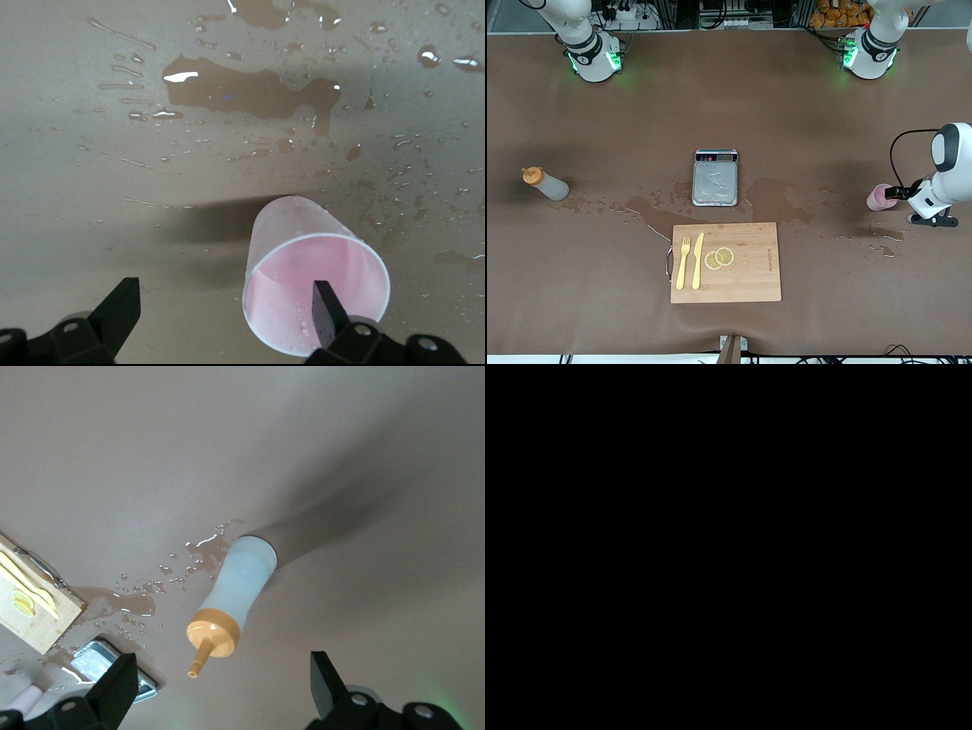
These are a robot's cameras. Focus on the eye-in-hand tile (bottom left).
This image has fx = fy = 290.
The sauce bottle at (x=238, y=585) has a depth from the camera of 335 mm.
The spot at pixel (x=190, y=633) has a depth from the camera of 300 mm.
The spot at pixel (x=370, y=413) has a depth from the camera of 285 mm.
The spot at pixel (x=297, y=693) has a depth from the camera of 569 mm.
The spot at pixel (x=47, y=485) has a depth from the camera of 474 mm.
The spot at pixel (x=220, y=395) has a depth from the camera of 319 mm.
